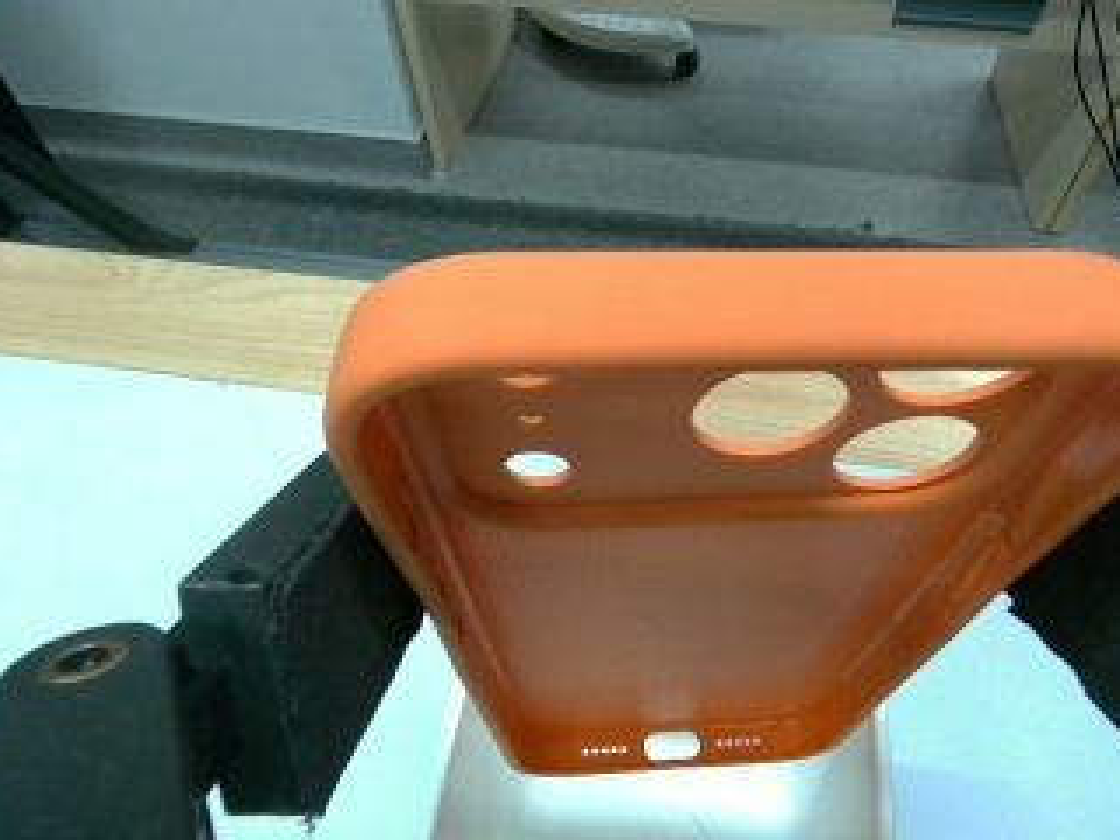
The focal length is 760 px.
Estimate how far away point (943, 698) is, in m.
0.26
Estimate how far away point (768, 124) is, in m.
1.60
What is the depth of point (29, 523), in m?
0.30
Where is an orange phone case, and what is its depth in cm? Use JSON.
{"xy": [750, 526], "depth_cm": 8.4}
